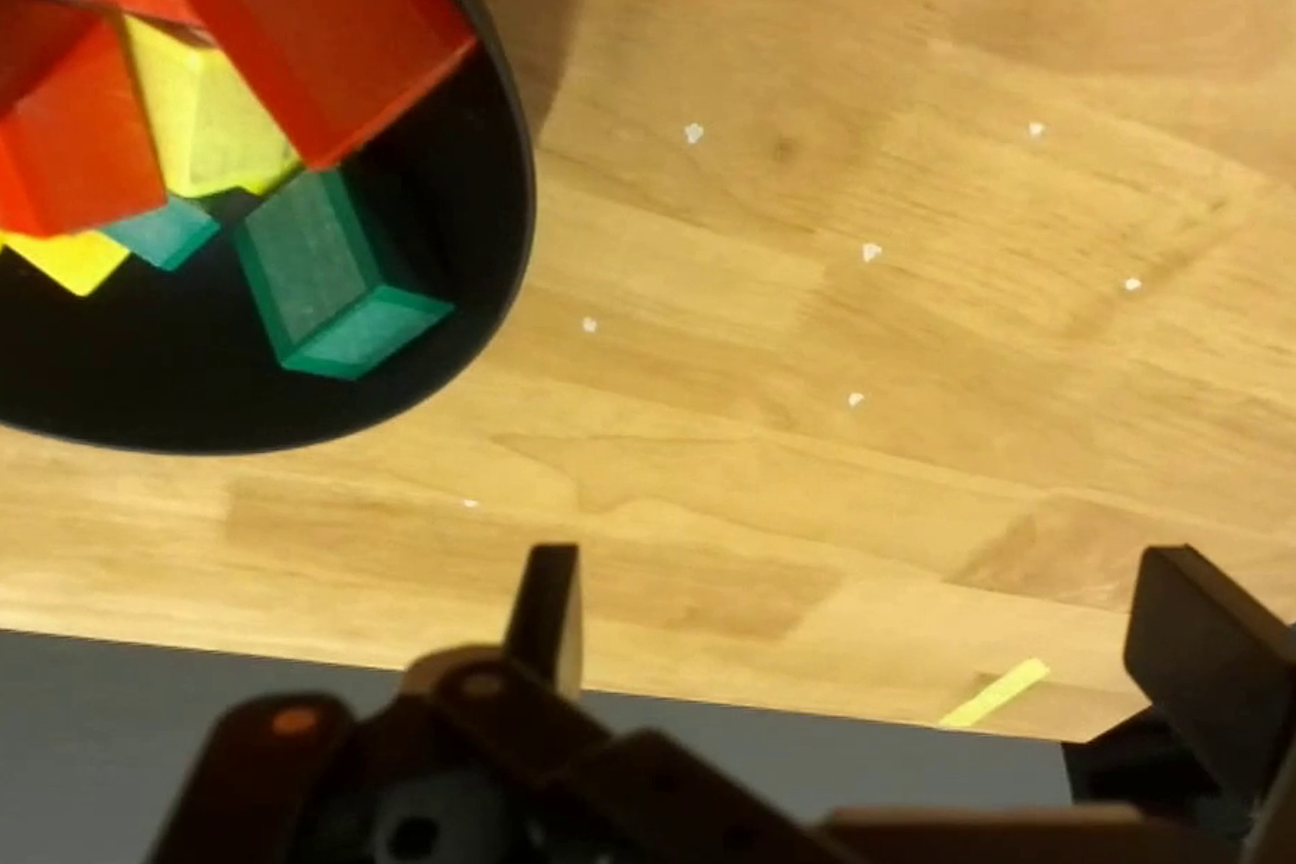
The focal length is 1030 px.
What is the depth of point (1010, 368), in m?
0.376
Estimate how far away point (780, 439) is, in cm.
39.5
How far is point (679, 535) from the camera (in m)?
0.441
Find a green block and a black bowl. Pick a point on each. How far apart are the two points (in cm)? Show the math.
Green block: pixel (344, 303), depth ≈ 24.0 cm
Black bowl: pixel (132, 366), depth ≈ 25.4 cm
Gap across the image ≈ 5.8 cm
Depth gap = 25.4 − 24.0 = 1.4 cm
Straight-line distance = √(gap across the image² + depth gap²) = √(5.8² + 1.4²) = 6.0 cm
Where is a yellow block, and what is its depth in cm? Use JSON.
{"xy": [219, 138], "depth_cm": 22.1}
